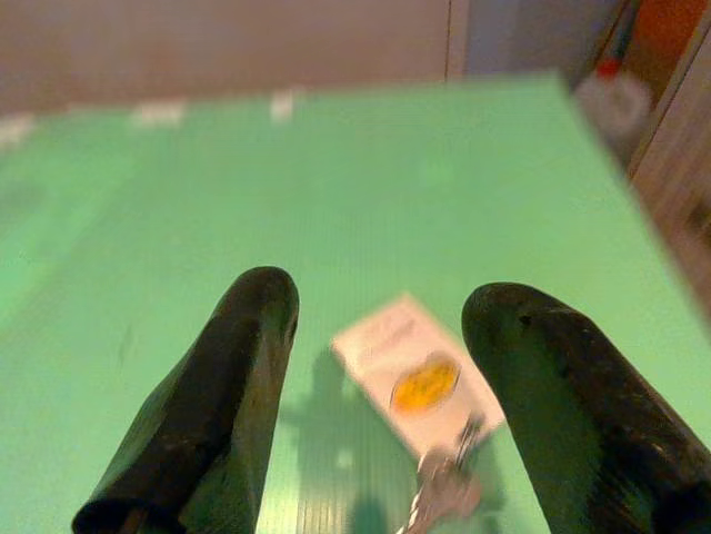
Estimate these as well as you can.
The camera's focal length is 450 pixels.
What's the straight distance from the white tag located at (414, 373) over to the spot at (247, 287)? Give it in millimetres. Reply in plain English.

approx 136 millimeters

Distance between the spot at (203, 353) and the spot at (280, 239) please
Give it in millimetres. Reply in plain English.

I'd say 217 millimeters.

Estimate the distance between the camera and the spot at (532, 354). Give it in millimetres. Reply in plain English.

It's 75 millimeters away.

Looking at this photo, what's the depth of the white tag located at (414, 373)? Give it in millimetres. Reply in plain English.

Depth: 208 millimeters.

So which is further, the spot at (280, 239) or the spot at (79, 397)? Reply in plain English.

The spot at (280, 239) is deeper.

